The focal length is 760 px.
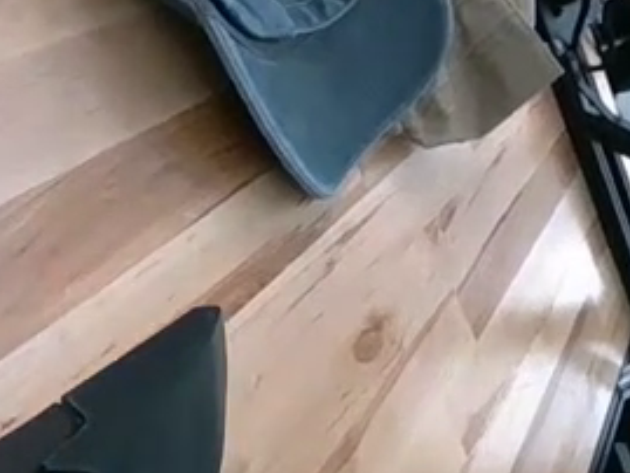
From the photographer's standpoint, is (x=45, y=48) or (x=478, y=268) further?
(x=478, y=268)

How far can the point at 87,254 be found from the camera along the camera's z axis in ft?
0.95

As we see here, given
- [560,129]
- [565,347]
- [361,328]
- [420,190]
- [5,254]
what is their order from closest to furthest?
[5,254], [361,328], [420,190], [565,347], [560,129]

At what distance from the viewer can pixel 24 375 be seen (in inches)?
10.35

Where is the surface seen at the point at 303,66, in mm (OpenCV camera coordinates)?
(-5, -88, 397)

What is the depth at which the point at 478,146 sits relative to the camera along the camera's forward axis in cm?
55.8

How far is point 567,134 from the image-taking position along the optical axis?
28.22 inches

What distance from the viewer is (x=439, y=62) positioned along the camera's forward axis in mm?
430

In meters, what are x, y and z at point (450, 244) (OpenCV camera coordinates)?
(0.091, 0.005, 0.499)

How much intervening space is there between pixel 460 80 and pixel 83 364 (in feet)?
0.97

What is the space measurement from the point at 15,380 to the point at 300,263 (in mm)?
154

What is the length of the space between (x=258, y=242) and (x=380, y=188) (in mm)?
113

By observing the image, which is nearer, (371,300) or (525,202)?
(371,300)

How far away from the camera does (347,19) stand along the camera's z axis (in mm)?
408

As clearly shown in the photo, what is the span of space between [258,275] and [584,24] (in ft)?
1.66

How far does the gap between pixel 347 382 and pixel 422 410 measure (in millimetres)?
72

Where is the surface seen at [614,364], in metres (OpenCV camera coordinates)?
(0.288, 0.123, 0.704)

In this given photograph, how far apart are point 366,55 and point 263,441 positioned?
8.27 inches

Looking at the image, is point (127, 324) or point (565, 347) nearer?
point (127, 324)

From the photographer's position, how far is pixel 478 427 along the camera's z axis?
483 mm

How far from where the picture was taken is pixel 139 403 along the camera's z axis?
0.242 ft

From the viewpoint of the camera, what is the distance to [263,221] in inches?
14.32

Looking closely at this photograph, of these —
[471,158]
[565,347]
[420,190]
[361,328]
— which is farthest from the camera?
[565,347]
